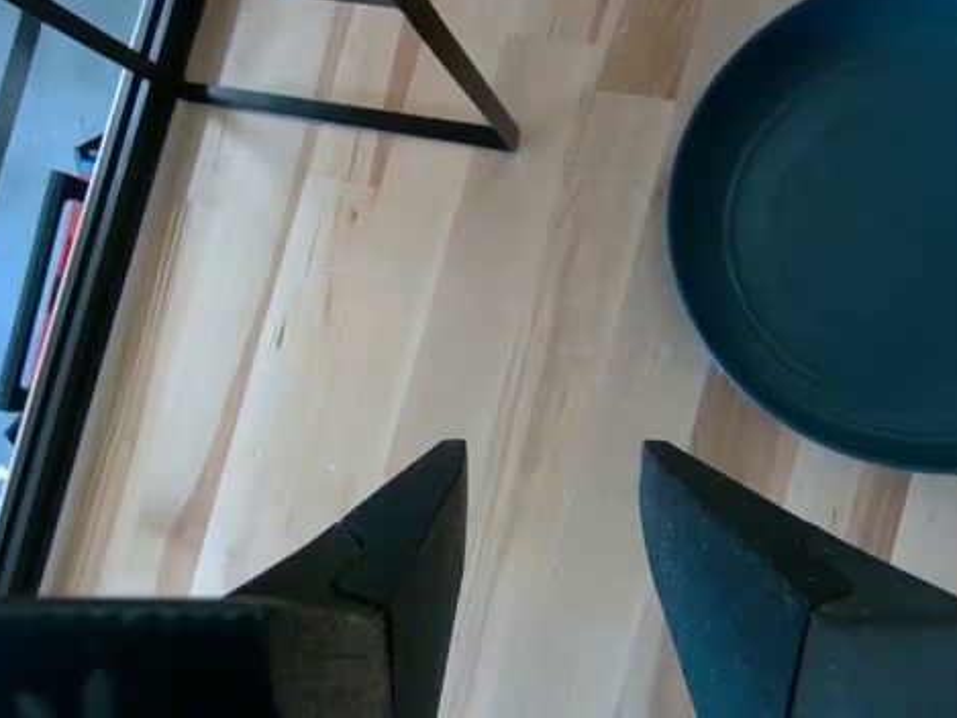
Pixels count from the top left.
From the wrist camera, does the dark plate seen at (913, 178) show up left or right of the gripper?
Right.
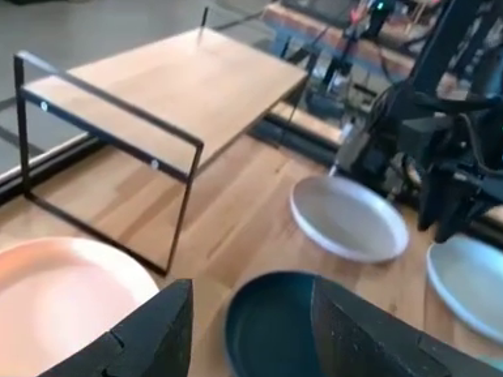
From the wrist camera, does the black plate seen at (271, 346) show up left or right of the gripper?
Right.
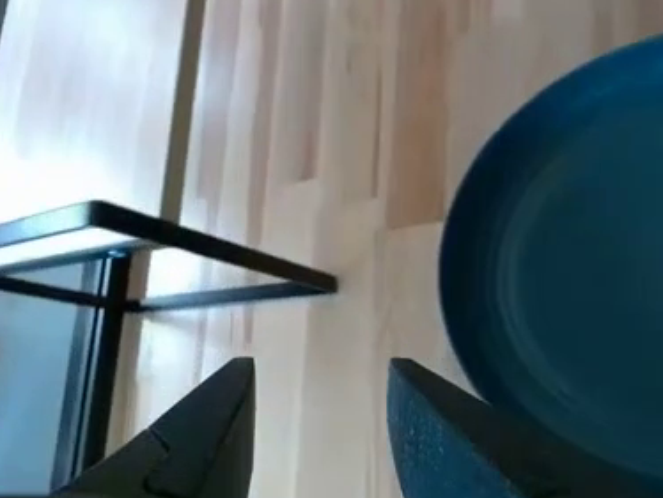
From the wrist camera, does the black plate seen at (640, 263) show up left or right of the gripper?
Right.
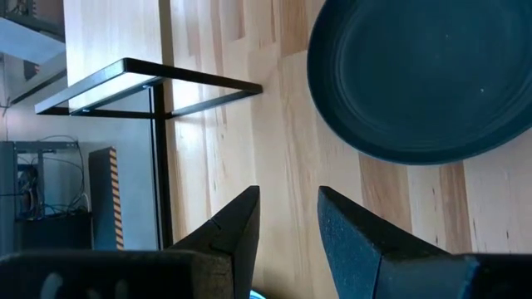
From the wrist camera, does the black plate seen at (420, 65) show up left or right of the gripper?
Right.
